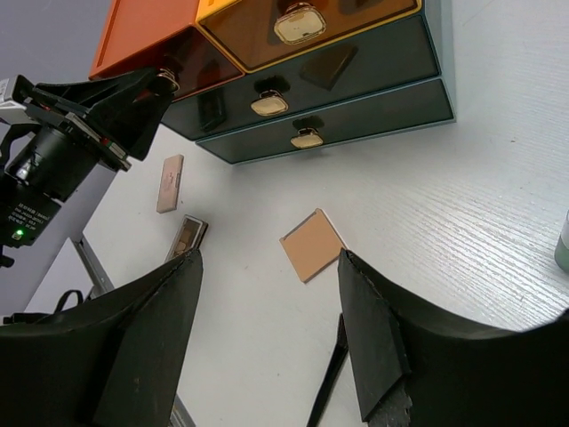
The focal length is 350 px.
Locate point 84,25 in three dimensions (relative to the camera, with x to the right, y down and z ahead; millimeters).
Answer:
(-368, -355, 631)

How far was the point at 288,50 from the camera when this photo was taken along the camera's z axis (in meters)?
0.30

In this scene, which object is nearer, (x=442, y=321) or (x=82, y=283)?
(x=442, y=321)

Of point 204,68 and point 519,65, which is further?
point 519,65

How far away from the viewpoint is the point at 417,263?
0.36m

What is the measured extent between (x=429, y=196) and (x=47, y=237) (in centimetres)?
78.6

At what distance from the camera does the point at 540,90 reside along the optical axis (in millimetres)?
343

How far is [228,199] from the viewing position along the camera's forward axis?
546 millimetres

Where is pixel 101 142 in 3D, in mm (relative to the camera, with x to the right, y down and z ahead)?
(-170, -71, 321)

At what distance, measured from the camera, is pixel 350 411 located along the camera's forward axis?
1.153 ft

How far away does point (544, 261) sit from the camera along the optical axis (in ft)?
0.99

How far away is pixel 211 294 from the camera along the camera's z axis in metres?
0.51

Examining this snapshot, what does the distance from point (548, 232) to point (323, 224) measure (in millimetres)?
223

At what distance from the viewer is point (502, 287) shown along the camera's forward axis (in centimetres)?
31.2

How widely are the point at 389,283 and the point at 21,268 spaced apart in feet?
2.95

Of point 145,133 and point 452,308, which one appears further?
point 145,133

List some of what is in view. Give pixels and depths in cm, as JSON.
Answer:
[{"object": "tan square compact", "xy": [313, 245], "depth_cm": 42.6}, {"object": "drawer box", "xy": [337, 98], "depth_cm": 36.1}]

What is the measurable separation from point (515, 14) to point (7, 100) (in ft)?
1.79
